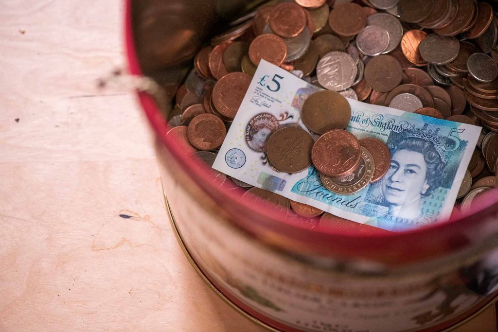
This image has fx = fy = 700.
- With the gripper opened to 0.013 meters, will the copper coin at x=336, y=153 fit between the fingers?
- no
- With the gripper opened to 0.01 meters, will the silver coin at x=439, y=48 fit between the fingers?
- no
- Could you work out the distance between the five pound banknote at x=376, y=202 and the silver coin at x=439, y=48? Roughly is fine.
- around 0.09 meters
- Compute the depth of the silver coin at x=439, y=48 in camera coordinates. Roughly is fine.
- around 0.39 meters
